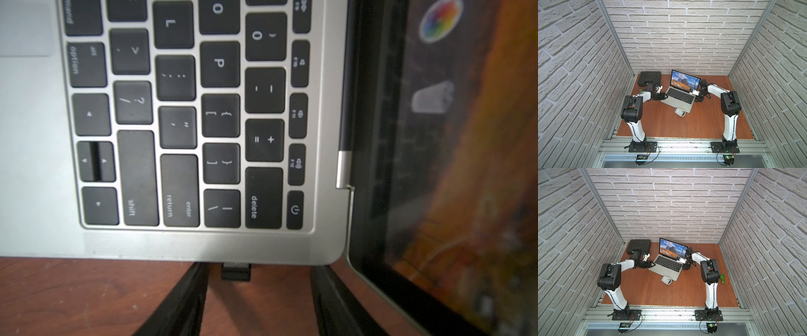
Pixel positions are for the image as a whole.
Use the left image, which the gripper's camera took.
[request] Give me the in-plane correction for aiming the gripper at the wireless mouse receiver near [236, 271]. Round it. Reply in plain English.
[reply] The in-plane displacement between the gripper axis and the wireless mouse receiver near [236, 271] amounts to 1 centimeter left and 1 centimeter up.
[request] In the gripper frame, how far must I translate up or down so I'm aligned with the laptop near [203, 244]? Round it. Reply in plain English.
[reply] In the tool frame, the up-or-down offset from the tool line to the laptop near [203, 244] is 2 centimeters up.
[request] Which way is the laptop near [203, 244] from the gripper, left or right? Reply in plain English.
[reply] Relative to the gripper, the laptop near [203, 244] is on the left.
